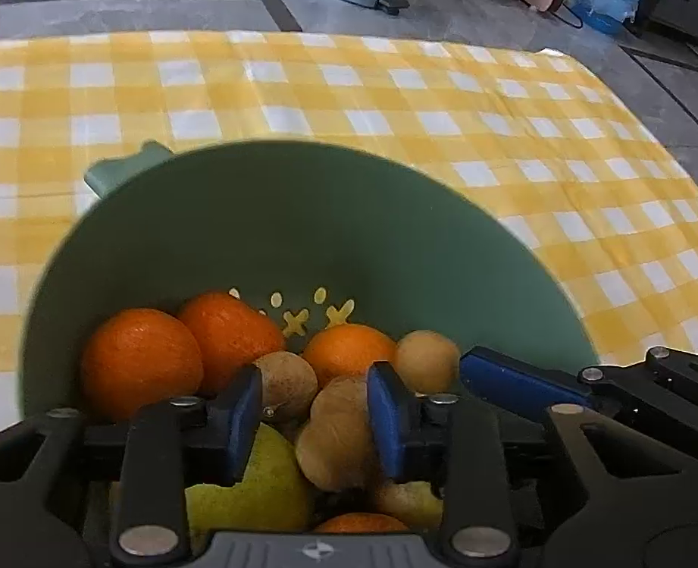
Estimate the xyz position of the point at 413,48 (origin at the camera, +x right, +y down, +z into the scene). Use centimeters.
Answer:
(6.2, -21.6, 48.7)

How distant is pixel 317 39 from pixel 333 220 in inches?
10.56

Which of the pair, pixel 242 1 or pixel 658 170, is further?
pixel 242 1

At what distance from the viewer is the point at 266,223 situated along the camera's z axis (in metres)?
0.24

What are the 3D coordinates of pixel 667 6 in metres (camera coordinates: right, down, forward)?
(1.627, -1.345, 2.254)

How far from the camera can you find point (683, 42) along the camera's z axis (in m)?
2.74

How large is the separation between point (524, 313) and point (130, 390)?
156 mm

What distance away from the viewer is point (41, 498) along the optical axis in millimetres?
65

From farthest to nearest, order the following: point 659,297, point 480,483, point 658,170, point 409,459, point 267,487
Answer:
point 658,170 → point 659,297 → point 267,487 → point 409,459 → point 480,483

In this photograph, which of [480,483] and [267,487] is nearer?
[480,483]

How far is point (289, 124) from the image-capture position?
361 millimetres

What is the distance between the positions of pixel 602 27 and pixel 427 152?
7.617 feet

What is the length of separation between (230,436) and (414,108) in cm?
36.6

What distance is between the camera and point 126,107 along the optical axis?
323 mm

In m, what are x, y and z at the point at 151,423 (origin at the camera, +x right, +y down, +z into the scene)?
(-0.034, 0.025, 0.093)

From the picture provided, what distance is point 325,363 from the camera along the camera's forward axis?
0.710ft

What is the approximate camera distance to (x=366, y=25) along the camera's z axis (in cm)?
140.4

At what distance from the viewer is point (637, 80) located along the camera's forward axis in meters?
1.93

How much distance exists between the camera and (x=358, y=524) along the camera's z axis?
161mm

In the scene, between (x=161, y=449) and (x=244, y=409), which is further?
(x=244, y=409)

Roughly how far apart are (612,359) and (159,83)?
344 millimetres

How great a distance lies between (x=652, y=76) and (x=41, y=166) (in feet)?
8.08

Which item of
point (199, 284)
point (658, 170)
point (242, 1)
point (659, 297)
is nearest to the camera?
point (199, 284)
